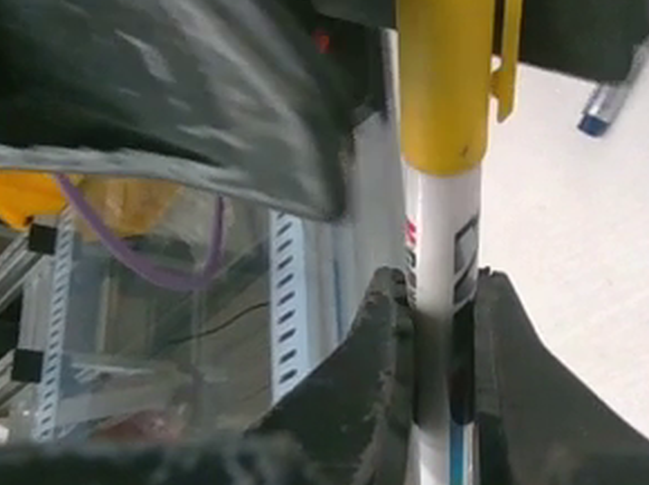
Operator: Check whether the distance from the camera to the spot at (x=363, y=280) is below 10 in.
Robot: No.
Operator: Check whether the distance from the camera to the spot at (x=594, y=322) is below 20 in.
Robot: Yes.
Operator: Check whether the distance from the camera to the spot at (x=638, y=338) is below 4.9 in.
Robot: No.
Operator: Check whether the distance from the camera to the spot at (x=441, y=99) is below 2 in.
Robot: No.
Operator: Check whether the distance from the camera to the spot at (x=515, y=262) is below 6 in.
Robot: No.
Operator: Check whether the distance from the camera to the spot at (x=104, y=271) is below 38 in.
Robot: Yes.
